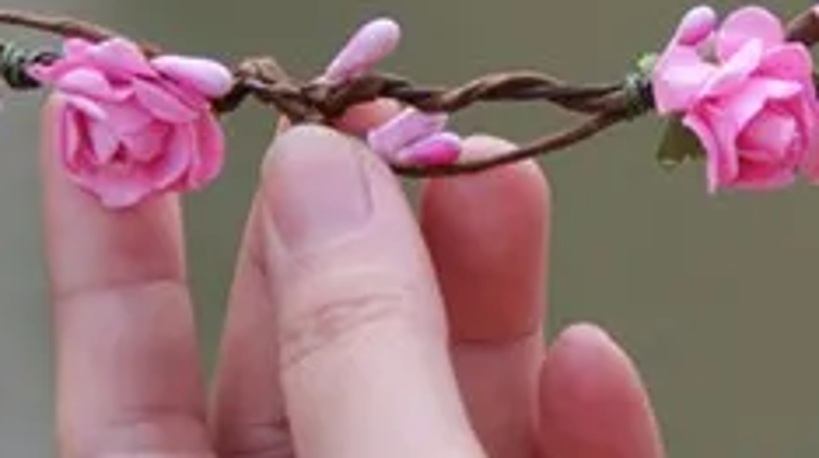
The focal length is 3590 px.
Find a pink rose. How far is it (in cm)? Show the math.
Location: (743, 99)
Endpoints: (712, 33), (785, 183)
Size in the image = √((785 - 712)² + (183 - 33)²) = 167 px
True size ≈ 1.7 cm
Depth = focal length · true size / size in the image = 3590 · 1.7 / 167 = 36.5 cm
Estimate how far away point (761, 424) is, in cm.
51.7
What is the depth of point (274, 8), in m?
0.532
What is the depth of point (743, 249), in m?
0.523
